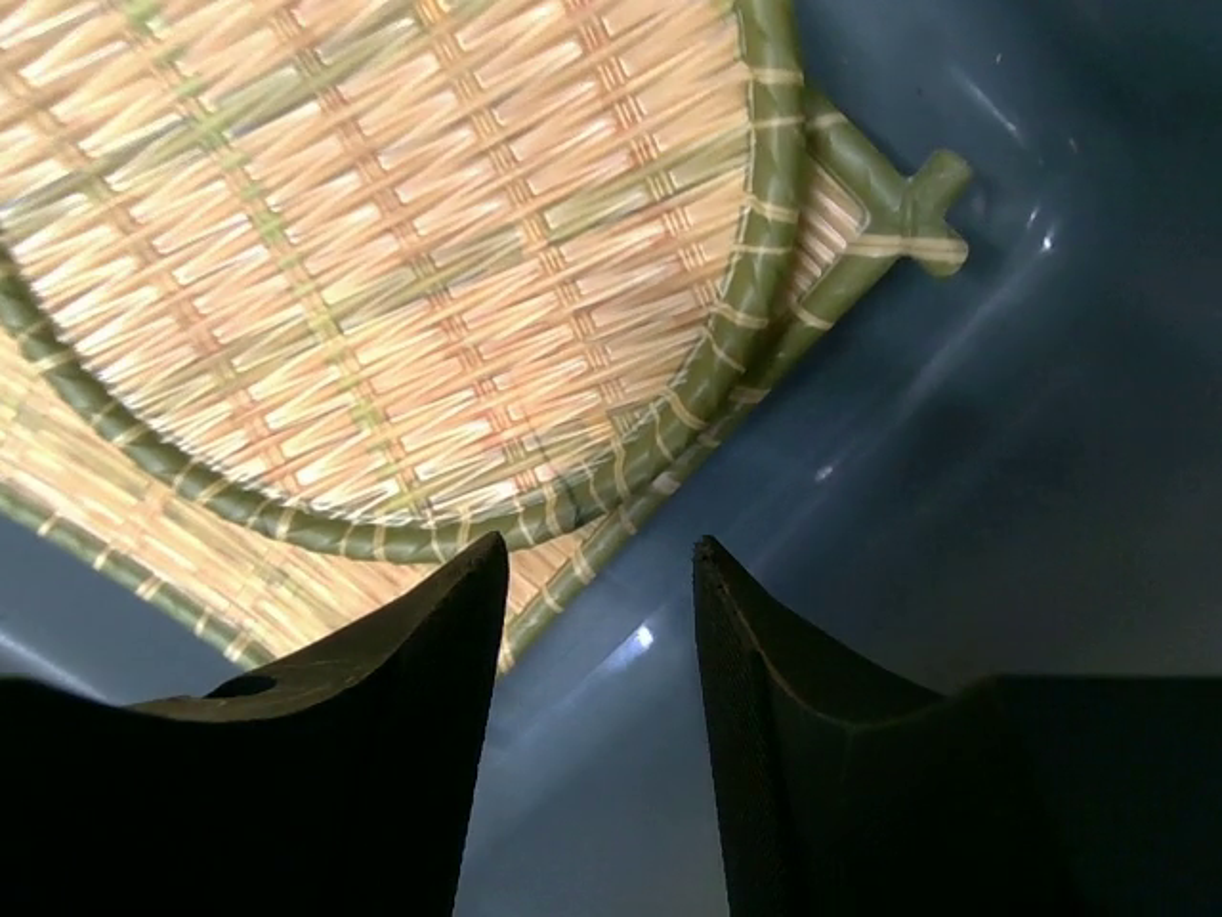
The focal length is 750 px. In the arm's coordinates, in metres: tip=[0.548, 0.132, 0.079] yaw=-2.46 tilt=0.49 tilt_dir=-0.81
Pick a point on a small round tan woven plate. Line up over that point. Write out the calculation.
Small round tan woven plate: pixel (401, 277)
Spot straight below the gripper: (608, 494)
Offset right in the image: about -0.044 m
Offset up in the image: about 0.049 m
Image right, in the arm's axes = (cos(yaw), sin(yaw)) = (cos(-2.46), sin(-2.46)) = (-0.777, -0.630)
Image up, in the arm's axes = (-sin(yaw), cos(yaw)) = (0.630, -0.777)
Move = offset right * image right + offset up * image up = -0.044 * (-0.777, -0.630) + 0.049 * (0.630, -0.777) = (0.065, -0.010) m
Target = tip + move = (0.548, 0.132) + (0.065, -0.010) = (0.613, 0.122) m
Length of the move = sqrt(0.065^2 + (-0.010)^2) = 0.066 m
Already lined up (within 0.02 m)? 0.066 >= 0.02, so no
